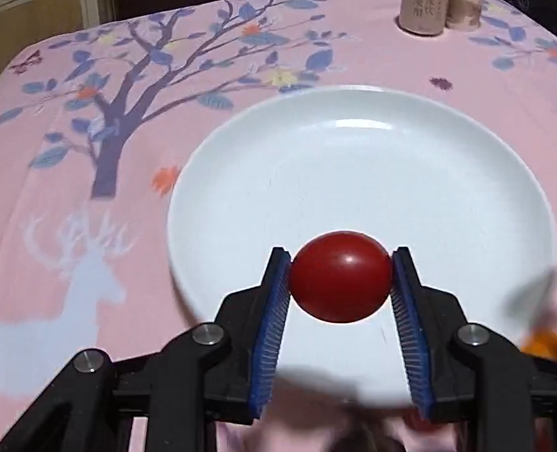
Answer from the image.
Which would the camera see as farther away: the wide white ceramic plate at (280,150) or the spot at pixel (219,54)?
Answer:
the spot at pixel (219,54)
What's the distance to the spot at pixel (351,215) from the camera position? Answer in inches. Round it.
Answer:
11 inches
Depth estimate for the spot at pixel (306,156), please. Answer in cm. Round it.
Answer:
31 centimetres
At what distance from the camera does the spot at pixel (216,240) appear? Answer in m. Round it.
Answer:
0.26 metres
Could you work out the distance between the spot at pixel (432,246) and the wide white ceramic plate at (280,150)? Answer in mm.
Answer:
140 millimetres
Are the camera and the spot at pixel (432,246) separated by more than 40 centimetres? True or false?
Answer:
false
